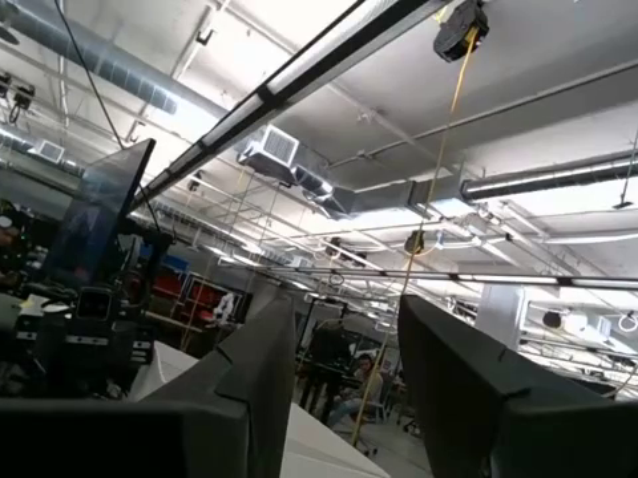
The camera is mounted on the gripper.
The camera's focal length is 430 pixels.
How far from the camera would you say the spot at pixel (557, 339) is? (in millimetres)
Around 5202 millimetres
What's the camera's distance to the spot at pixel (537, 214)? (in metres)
Around 3.936 metres
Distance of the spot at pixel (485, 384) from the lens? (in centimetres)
Around 6.4 centimetres
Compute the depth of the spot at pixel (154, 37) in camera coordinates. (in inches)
Around 122.6 inches
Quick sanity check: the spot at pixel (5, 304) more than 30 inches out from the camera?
Yes
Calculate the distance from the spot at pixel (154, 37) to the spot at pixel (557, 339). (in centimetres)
Around 529.1 centimetres
